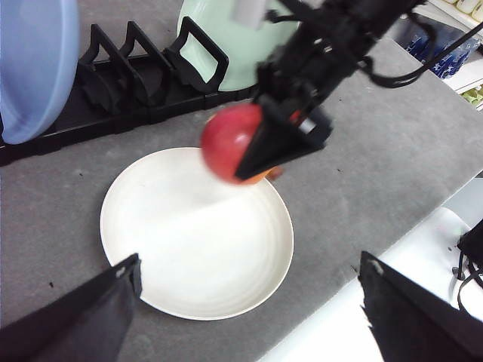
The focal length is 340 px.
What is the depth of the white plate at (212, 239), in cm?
34.9
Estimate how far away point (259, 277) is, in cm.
36.5
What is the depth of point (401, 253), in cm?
45.7
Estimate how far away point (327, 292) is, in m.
0.39
